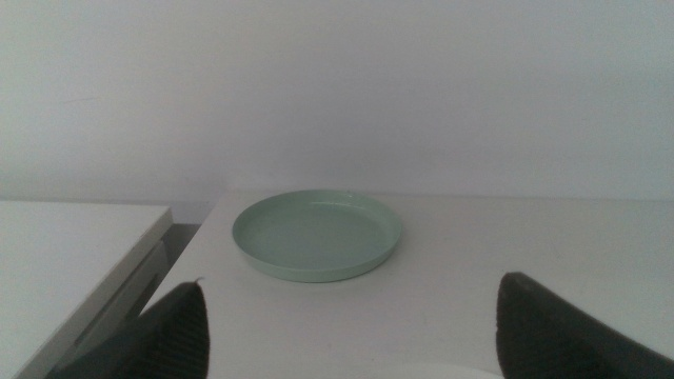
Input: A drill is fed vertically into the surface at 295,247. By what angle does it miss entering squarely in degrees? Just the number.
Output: 1
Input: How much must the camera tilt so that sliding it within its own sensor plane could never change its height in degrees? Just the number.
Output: 66
